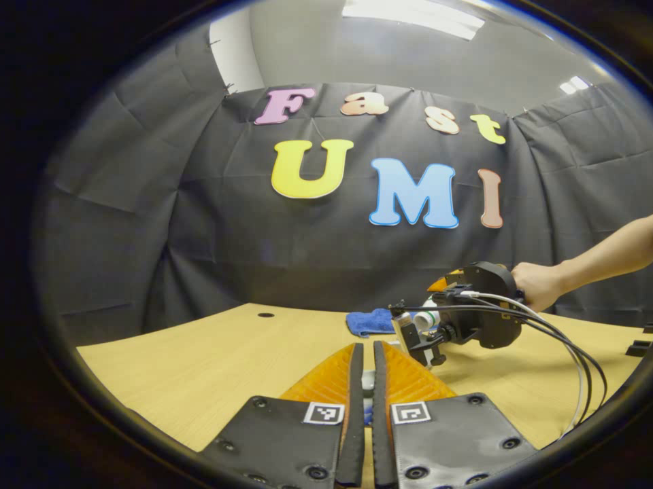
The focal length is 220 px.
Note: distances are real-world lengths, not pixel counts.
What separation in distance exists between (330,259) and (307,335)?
14.54 inches

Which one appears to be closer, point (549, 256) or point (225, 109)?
point (549, 256)

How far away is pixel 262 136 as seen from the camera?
0.90 meters

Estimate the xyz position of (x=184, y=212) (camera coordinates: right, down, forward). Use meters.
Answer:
(-0.643, -0.158, 0.814)

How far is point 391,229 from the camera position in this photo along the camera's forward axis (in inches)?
32.06

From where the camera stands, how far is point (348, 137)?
2.916 feet

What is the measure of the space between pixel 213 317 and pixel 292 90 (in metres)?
1.31

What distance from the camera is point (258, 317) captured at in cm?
67.1

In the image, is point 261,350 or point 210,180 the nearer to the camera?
point 261,350

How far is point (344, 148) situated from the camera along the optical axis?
87.4 cm

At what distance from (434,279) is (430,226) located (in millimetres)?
242

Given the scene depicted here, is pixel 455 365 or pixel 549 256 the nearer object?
pixel 455 365

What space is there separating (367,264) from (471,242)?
0.45 meters

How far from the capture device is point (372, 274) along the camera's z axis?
809 mm

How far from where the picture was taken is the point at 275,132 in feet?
2.98

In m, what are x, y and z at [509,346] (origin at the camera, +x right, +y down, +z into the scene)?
(0.403, 0.272, 0.313)

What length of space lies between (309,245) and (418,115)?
915 millimetres

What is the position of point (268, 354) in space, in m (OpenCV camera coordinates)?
(-0.130, 0.249, 0.384)

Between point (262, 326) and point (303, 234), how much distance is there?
1.383 ft

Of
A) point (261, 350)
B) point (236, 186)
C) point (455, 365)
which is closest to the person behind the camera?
point (455, 365)

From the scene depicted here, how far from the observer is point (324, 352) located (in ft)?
1.37

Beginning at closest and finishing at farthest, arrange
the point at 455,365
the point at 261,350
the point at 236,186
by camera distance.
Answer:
the point at 455,365 < the point at 261,350 < the point at 236,186

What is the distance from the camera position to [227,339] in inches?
17.07
